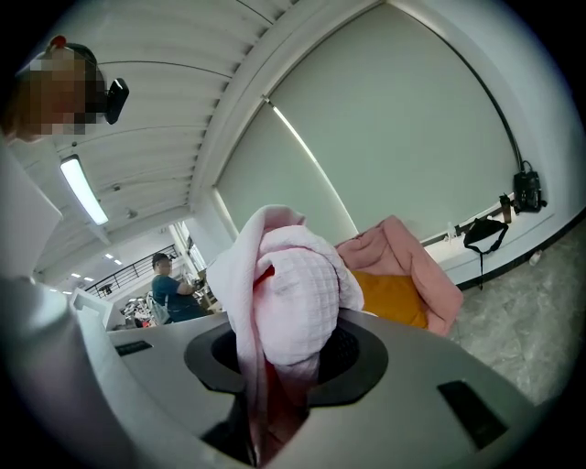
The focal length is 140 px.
the point at (266, 211)–the point at (171, 222) distance (m)	3.36
the point at (215, 135)-the point at (266, 211) closer to camera	point at (266, 211)
est. distance the point at (222, 159) to the point at (215, 135) (m)	0.39
the point at (200, 134) vs the point at (182, 249) farther	point at (182, 249)
depth difference (the point at (171, 222) farther than the point at (413, 190)) (m)	1.50
